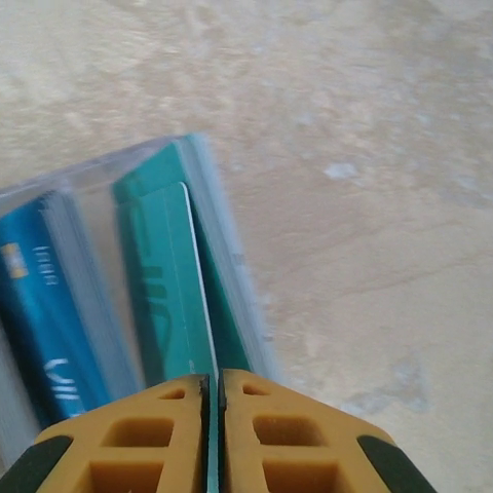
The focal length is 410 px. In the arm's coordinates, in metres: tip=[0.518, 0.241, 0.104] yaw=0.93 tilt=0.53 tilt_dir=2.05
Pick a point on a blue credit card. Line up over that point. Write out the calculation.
Blue credit card: pixel (50, 308)
Going straight down, the gripper lands at: (166, 322)
Error right in the picture: about -0.040 m
Error up in the picture: about 0.015 m
Picture right, in the arm's axes = (cos(yaw), sin(yaw)) = (cos(0.93), sin(0.93)) = (0.598, 0.802)
Picture up, in the arm's axes = (-sin(yaw), cos(yaw)) = (-0.802, 0.598)
Move = error right * picture right + error up * picture up = -0.040 * (0.598, 0.802) + 0.015 * (-0.802, 0.598) = (-0.036, -0.023) m
Goal = tip + move = (0.518, 0.241) + (-0.036, -0.023) = (0.482, 0.218) m
Distance to move = sqrt((-0.036)^2 + (-0.023)^2) = 0.043 m
Lined up to begin with (within 0.02 m)? 0.043 >= 0.02, so no
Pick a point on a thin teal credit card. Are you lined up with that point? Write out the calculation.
Thin teal credit card: pixel (168, 298)
Going straight down, the gripper lands at: (166, 322)
Error right in the picture: about -0.009 m
Error up in the picture: about 0.020 m
Picture right, in the arm's axes = (cos(yaw), sin(yaw)) = (cos(0.93), sin(0.93)) = (0.598, 0.802)
Picture up, in the arm's axes = (-sin(yaw), cos(yaw)) = (-0.802, 0.598)
Move = error right * picture right + error up * picture up = -0.009 * (0.598, 0.802) + 0.020 * (-0.802, 0.598) = (-0.021, 0.005) m
Goal = tip + move = (0.518, 0.241) + (-0.021, 0.005) = (0.497, 0.246) m
Distance to move = sqrt((-0.021)^2 + 0.005^2) = 0.022 m
Lined up (within 0.02 m)? 0.022 >= 0.02, so no
